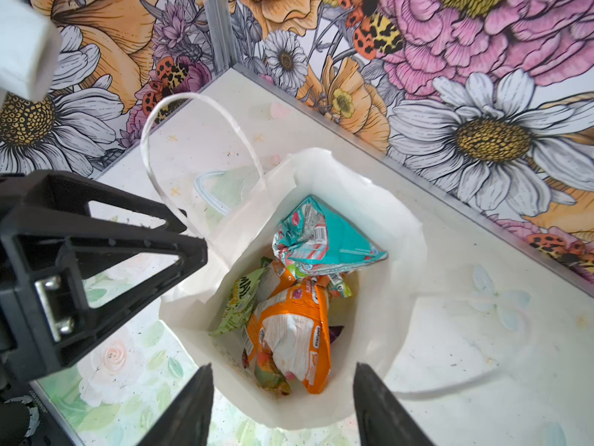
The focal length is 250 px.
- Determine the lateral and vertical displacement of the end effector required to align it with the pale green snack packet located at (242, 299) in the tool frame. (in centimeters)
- Left 4.8cm / down 11.8cm.
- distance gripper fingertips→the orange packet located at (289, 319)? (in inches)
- 6.5in.
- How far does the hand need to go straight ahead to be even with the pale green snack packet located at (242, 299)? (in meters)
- 0.183m.
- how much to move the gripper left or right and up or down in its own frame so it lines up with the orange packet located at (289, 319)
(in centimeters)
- Right 0.8cm / down 10.0cm.
